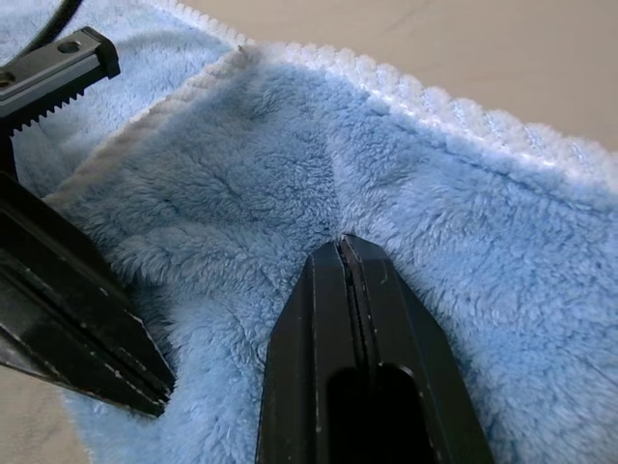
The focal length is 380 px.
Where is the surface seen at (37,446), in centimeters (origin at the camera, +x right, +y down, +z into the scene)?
(-5.9, 4.7, 8.3)

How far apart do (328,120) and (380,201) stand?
0.029 metres

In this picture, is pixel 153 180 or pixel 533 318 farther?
pixel 153 180

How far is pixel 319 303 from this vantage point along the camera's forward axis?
0.228ft

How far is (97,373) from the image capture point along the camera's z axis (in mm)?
76

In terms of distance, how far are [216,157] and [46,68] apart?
48 millimetres

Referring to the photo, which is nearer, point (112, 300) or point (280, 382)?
point (280, 382)

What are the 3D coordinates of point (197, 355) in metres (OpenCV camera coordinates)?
(-0.022, 0.026, 0.080)

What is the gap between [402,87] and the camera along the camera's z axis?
103 millimetres

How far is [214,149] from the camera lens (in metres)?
0.107

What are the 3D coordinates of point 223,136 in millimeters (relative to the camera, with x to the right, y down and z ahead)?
(-23, -27, 109)

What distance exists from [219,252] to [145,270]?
0.018 m

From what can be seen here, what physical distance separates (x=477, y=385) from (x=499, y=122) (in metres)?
0.061

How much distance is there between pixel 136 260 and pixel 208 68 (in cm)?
6.7

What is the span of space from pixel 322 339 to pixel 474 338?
33mm

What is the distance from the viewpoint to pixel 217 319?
0.083m

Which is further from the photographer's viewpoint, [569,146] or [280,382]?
[569,146]

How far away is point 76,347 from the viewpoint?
0.077 metres

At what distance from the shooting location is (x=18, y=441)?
8.5 cm

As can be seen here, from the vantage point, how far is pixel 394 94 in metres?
0.102

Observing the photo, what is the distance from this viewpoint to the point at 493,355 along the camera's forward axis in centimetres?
7.3
